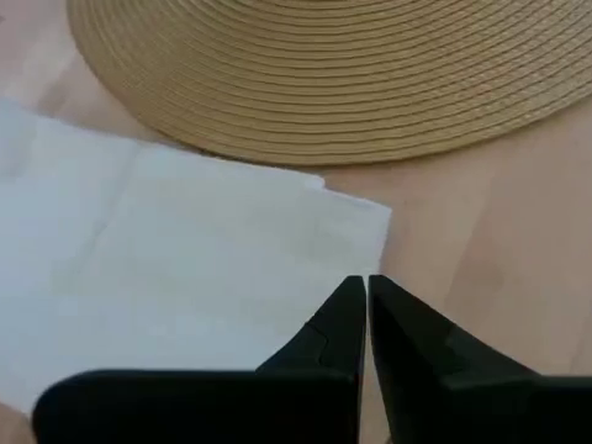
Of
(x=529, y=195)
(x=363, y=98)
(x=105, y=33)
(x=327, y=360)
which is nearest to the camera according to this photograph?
(x=327, y=360)

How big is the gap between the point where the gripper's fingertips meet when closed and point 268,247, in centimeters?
6.6

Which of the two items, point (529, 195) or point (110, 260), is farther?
point (110, 260)

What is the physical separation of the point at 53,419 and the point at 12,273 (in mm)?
190

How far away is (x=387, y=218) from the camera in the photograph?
0.526 feet

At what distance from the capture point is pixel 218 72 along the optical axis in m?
0.204

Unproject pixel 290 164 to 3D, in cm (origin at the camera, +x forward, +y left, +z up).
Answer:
(17.8, 0.2, 2.5)

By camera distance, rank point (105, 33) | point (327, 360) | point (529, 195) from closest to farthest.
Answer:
point (327, 360)
point (529, 195)
point (105, 33)

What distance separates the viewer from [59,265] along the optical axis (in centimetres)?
18.7

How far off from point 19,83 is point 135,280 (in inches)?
5.77

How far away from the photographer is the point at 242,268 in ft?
0.547

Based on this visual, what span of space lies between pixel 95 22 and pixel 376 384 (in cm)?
25.2

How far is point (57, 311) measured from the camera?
0.589 feet

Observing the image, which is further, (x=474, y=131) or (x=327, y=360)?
(x=474, y=131)

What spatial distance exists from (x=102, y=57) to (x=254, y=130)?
10.6 centimetres

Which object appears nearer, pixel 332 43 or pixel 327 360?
pixel 327 360

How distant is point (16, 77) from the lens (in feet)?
0.772

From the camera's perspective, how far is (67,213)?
0.641ft

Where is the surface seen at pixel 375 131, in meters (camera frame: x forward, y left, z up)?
(0.174, -0.035, 0.040)

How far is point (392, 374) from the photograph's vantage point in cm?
7.0

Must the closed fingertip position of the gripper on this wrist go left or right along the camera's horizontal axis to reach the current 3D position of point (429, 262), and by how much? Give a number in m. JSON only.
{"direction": "right", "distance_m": 0.036}

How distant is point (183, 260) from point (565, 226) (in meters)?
0.154

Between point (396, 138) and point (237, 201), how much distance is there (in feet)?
0.244

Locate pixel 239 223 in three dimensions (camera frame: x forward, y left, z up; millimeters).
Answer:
(174, 24, -1)

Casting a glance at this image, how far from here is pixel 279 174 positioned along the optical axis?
0.581ft

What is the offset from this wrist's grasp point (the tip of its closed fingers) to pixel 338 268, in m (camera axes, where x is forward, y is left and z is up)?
(0.050, -0.001, 0.002)

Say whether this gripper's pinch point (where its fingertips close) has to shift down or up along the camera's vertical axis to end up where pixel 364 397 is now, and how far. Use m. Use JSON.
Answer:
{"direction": "down", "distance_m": 0.043}
